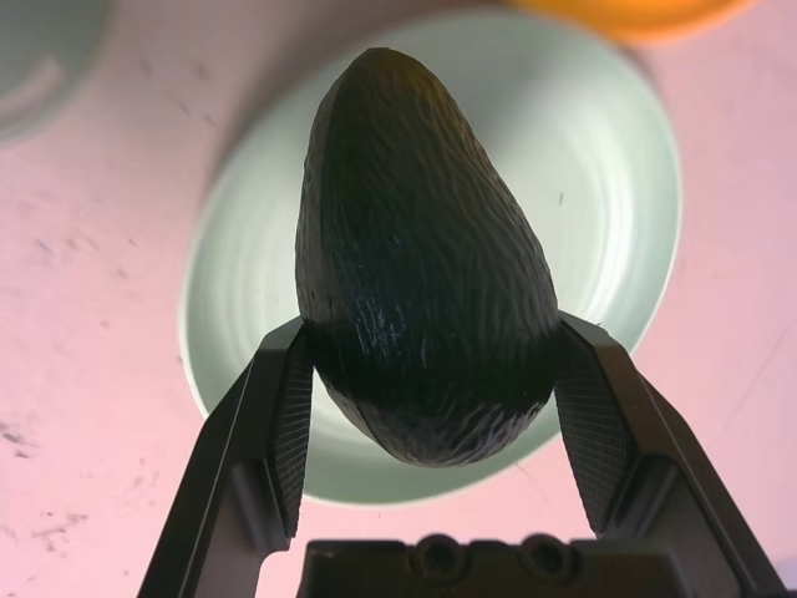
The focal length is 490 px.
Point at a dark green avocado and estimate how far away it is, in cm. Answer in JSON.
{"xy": [427, 298], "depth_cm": 9.2}
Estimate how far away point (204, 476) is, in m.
0.076
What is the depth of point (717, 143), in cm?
20.7
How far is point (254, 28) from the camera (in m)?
0.141
